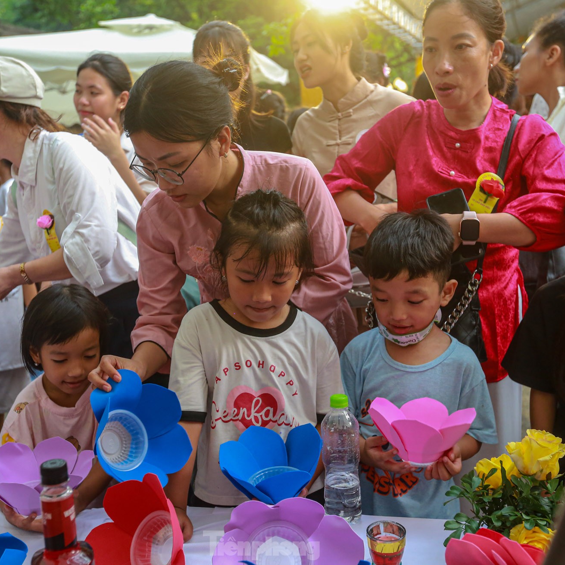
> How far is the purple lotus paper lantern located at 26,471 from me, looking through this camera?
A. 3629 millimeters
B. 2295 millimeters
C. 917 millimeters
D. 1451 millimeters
D. 1451 millimeters
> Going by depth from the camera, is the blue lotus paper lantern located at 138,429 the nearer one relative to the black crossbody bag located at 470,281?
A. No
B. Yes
B. Yes
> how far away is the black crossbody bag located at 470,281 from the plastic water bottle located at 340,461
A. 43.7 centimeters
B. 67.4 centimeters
A. 43.7 centimeters
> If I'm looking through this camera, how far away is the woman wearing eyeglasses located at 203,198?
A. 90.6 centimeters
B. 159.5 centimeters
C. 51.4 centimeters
B. 159.5 centimeters
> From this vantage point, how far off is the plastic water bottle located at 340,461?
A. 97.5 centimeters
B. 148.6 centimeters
B. 148.6 centimeters
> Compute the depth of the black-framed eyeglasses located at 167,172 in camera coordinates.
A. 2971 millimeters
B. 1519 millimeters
B. 1519 millimeters
